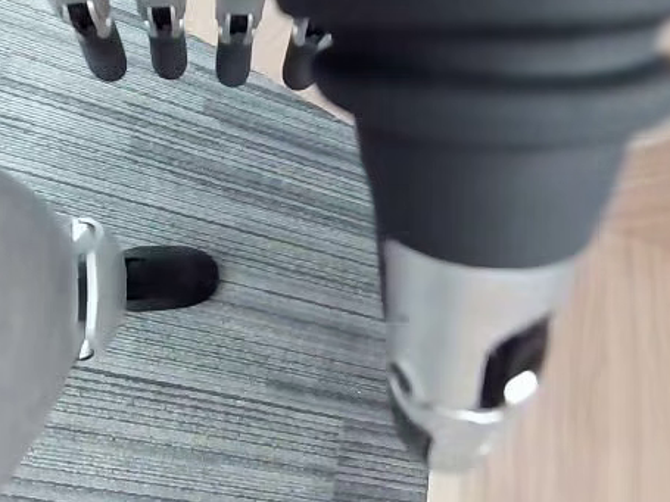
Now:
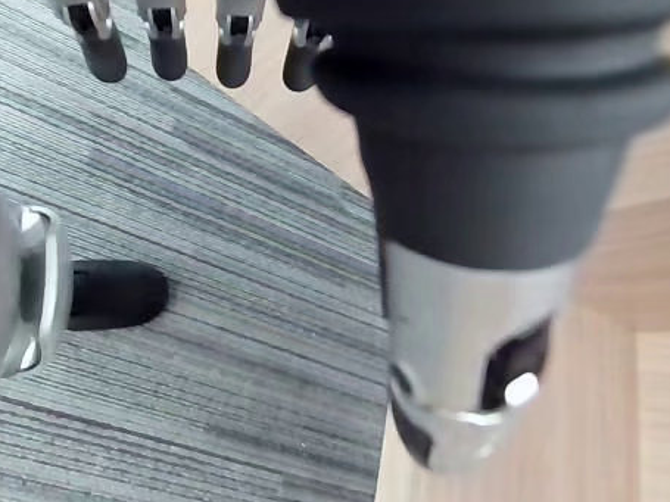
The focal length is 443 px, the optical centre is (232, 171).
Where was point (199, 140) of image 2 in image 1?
[230, 116]
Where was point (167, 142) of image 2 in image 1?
[199, 121]
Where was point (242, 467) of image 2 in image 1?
[304, 415]
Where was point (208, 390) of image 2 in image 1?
[265, 349]
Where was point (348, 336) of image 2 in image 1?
hidden
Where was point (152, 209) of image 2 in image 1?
[194, 188]
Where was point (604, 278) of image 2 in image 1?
[651, 210]
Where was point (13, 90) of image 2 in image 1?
[52, 90]
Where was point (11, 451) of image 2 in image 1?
[99, 413]
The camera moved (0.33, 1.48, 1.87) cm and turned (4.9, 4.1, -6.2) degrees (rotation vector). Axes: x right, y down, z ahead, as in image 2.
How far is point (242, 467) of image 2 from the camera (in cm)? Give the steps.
In image 1: (304, 415)
Lens distortion: small
Corrected for the turn = (304, 415) rotated by (-4.9, -4.1, 6.2) degrees = (245, 470)
Disparity in x = 245 - 242 = 3 px, too small to triangulate
Depth by eye ≈ 45.8 cm
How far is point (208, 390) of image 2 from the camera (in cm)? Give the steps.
In image 1: (265, 349)
Lens distortion: small
Corrected for the turn = (265, 349) rotated by (-4.9, -4.1, 6.2) degrees = (212, 395)
Disparity in y = 395 - 390 = 5 px, too small to triangulate
Depth by eye ≈ 46.6 cm
